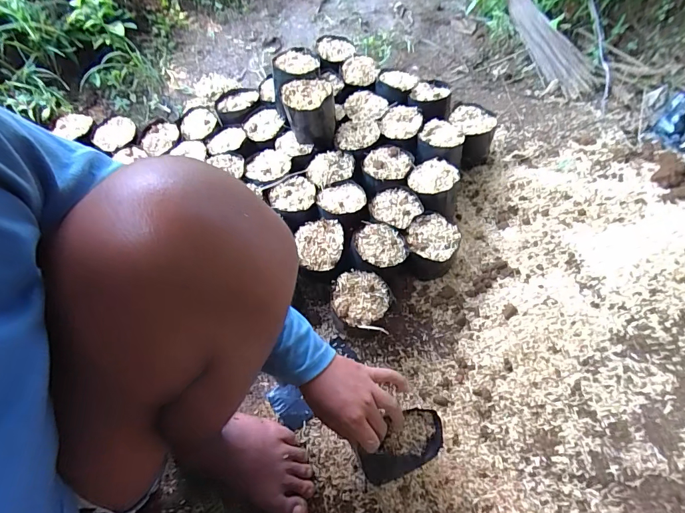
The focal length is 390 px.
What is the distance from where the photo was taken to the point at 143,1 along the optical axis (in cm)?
104.8

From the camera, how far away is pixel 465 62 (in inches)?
42.32

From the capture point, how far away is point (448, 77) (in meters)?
1.07

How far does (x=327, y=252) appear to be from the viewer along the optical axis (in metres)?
0.67

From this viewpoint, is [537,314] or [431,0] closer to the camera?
[537,314]

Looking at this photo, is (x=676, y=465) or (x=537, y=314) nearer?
(x=676, y=465)

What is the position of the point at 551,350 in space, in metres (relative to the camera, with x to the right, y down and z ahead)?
(0.311, 0.140, 0.586)

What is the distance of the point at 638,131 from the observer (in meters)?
0.94

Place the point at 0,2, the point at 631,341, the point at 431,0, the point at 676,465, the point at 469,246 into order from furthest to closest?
the point at 431,0 > the point at 0,2 > the point at 469,246 > the point at 631,341 > the point at 676,465

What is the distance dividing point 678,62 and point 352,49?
896 millimetres

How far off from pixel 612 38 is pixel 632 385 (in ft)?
3.44

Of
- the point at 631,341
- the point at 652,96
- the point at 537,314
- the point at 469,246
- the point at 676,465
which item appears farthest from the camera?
the point at 652,96

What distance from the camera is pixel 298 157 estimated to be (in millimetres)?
782

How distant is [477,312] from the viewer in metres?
0.69

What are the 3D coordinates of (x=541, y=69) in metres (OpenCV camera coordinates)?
(0.541, -0.508, 1.071)

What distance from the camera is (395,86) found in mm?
868

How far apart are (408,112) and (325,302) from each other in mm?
431

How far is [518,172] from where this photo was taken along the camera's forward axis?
0.84 m

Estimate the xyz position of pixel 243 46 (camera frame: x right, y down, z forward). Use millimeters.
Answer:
(-274, -585, 1095)

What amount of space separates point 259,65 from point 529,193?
2.488 ft

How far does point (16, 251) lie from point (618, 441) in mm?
624

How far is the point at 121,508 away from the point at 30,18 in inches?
40.52
